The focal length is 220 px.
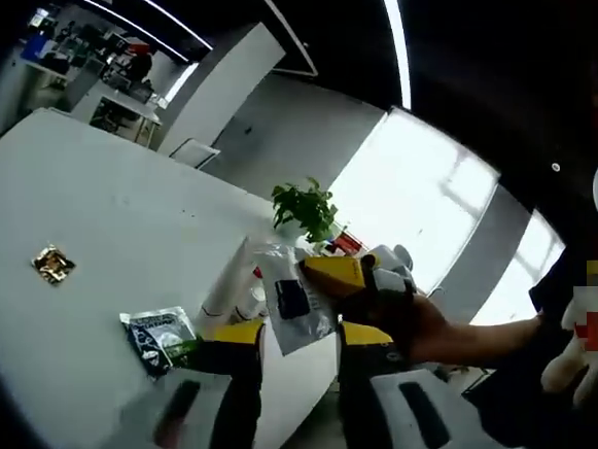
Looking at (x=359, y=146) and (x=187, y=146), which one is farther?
(x=359, y=146)

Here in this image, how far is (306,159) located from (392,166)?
1.162 meters

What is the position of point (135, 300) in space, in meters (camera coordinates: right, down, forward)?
(-0.248, 0.114, 0.245)

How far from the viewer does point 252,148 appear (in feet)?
10.525

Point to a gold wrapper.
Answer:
[53,265]

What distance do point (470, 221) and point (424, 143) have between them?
3.737 feet

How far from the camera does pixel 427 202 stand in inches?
88.06

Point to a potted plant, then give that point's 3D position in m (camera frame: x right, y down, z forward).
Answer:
[305,208], at (0.030, -0.079, 1.076)

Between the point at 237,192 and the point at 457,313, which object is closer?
the point at 237,192

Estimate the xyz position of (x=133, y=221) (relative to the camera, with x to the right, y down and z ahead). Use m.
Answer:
(-0.373, -0.006, 0.385)

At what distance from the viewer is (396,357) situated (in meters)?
0.067

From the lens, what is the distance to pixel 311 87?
3.053 meters

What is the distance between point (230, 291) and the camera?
0.296 m

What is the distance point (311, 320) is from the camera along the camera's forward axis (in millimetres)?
132

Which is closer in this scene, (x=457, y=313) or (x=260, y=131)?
(x=457, y=313)

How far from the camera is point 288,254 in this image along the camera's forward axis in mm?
145

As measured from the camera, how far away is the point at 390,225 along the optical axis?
7.888 feet

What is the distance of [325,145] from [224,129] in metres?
1.924

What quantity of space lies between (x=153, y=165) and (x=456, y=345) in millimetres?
1046
